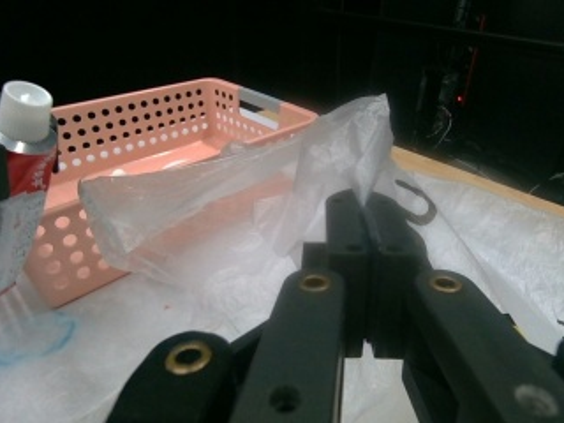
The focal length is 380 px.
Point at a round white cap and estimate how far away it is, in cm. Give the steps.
Location: (25, 104)
Endpoints: (20, 139), (27, 83)
Span in pixels = sqrt((27 - 20)**2 + (139 - 83)**2) = 56 px
Actual span ~ 1.9 cm
Distance from the camera = focal length * actual span / span in pixels = 380 * 1.9 / 56 = 12.9 cm
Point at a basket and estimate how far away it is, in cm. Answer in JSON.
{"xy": [145, 131], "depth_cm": 47.0}
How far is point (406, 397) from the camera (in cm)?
22.3
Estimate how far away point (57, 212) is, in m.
0.247
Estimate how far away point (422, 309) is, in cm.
6.9
